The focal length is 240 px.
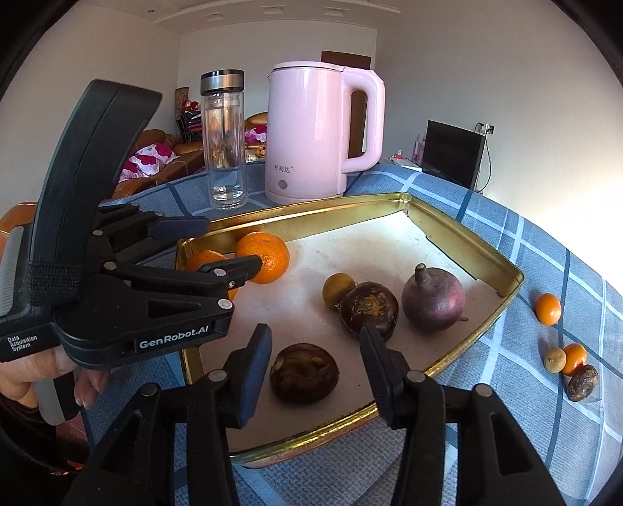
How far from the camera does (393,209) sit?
0.31 meters

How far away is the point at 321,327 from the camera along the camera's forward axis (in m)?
0.18

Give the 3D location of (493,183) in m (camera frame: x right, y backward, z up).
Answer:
(1.258, -1.253, 0.588)

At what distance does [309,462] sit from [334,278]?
0.442 ft

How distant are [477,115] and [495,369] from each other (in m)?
2.03

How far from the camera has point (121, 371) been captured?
126 millimetres

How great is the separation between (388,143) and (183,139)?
3.29 metres

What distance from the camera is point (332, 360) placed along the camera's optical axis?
13.2 cm

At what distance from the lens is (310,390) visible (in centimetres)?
11.7

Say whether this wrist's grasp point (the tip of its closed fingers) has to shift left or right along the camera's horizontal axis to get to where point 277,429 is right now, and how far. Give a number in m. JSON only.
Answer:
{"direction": "left", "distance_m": 0.023}

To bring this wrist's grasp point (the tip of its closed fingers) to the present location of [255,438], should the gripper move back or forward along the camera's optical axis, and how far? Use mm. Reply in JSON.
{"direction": "back", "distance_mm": 22}

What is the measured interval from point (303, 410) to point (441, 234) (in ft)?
0.82

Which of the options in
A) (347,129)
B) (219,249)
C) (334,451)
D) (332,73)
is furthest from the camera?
(347,129)

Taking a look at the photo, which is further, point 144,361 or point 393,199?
point 393,199

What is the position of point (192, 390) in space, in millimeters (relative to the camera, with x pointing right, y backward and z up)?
(-41, -65, -41)

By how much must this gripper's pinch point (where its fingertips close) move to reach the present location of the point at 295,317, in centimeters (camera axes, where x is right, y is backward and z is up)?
(-1.6, -5.3, -0.2)

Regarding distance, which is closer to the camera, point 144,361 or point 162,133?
point 144,361

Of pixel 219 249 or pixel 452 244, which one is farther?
pixel 452 244

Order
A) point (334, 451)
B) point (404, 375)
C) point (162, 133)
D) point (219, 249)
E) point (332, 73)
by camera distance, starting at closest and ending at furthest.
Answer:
point (404, 375)
point (334, 451)
point (219, 249)
point (332, 73)
point (162, 133)

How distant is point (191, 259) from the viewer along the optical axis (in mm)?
170

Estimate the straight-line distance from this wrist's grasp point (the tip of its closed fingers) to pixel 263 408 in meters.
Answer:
0.06

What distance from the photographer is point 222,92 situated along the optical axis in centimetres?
24.4

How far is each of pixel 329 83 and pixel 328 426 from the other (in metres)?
0.36

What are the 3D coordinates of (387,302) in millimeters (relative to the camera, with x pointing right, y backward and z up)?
(52, -163, -25)

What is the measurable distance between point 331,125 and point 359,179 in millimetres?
140

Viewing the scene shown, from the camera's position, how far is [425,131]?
2.04 meters

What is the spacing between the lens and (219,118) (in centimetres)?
26.5
